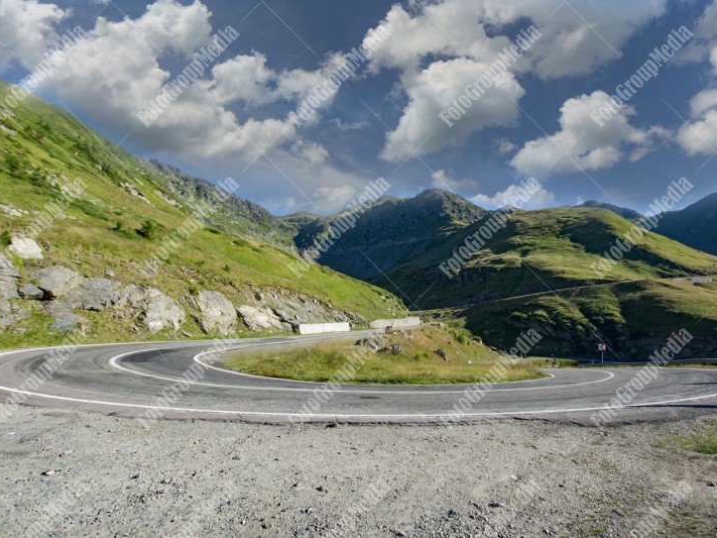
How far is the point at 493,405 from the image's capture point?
10924mm

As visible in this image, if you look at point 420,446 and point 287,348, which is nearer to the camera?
point 420,446

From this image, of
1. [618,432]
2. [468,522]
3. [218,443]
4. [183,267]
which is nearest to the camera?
[468,522]

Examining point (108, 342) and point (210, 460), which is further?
point (108, 342)

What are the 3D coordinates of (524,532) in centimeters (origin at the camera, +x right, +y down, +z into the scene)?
(184, 291, 409)

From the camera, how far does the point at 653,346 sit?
67.9 metres

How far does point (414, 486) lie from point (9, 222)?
3533 cm

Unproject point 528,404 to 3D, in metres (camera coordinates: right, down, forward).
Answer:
(5.16, 4.10, 11.21)

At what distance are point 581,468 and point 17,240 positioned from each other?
112ft

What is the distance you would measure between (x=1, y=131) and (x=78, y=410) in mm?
58605

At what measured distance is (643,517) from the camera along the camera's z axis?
444 centimetres

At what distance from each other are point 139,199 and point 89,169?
29.2ft

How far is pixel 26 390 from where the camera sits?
33.7 ft

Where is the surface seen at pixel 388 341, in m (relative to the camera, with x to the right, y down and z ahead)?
(2.38, 5.73, 29.21)

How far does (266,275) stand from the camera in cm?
5306

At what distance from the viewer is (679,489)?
5237 mm

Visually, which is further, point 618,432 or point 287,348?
point 287,348

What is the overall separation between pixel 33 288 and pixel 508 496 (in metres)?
30.0

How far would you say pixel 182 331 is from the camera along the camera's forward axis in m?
31.5

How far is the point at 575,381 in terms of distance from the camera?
1919 centimetres

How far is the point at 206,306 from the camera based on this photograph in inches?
1405

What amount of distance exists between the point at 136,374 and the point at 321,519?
12305 mm

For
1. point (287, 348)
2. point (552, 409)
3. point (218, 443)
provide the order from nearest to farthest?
point (218, 443), point (552, 409), point (287, 348)
